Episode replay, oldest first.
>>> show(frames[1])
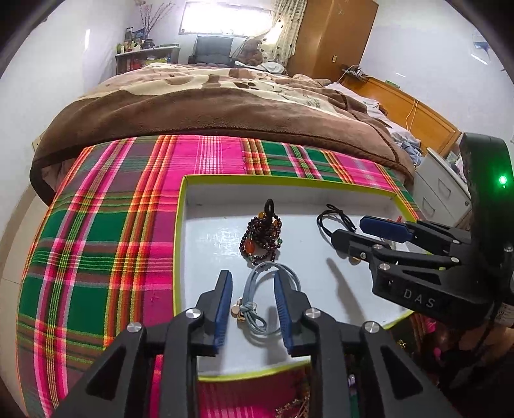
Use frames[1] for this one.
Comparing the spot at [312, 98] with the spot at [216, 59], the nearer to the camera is the spot at [312, 98].
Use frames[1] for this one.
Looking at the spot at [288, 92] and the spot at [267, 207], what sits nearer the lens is the spot at [267, 207].
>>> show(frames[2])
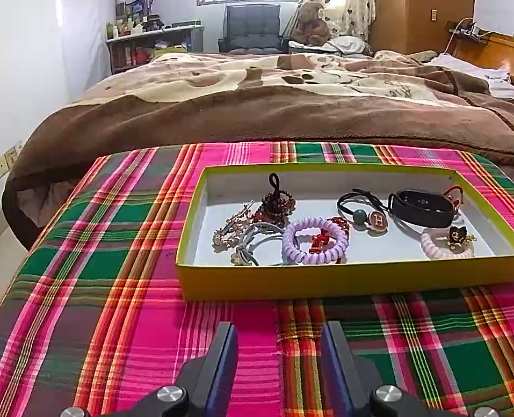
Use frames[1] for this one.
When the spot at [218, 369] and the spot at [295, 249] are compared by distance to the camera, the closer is the spot at [218, 369].
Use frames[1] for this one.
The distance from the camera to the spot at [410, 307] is 7.7 cm.
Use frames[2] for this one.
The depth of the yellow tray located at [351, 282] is 21.1 cm.
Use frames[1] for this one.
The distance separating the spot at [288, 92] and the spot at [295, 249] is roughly 99.7 cm.
